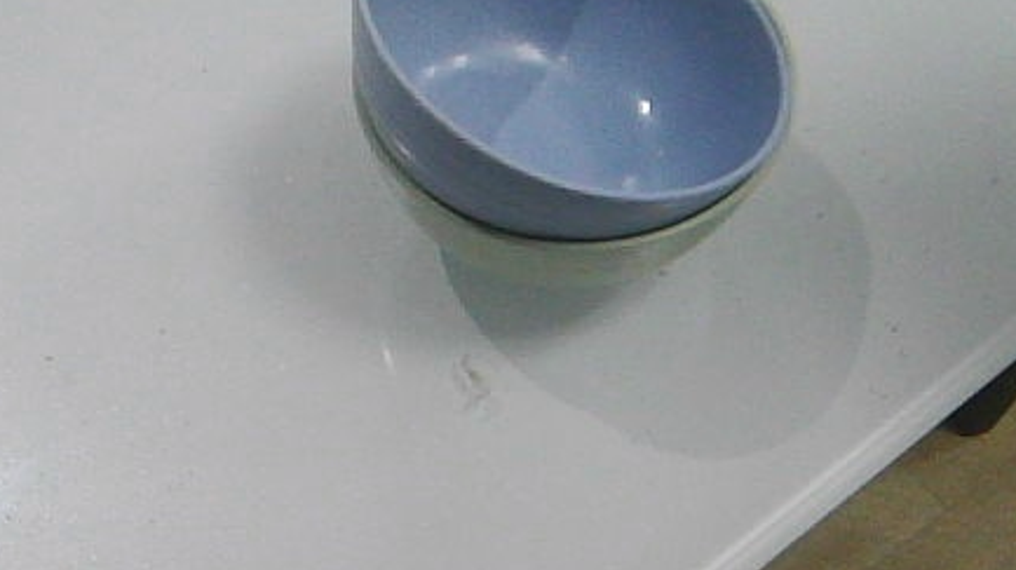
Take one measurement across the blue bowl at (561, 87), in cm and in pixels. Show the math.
Physical span ≈ 12.7 cm
Edge pixels: (357, 90), (789, 90)
Apparent span = 789 − 357 = 432 px
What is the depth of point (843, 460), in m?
0.355
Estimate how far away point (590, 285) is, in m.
0.349
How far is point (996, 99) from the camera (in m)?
0.412
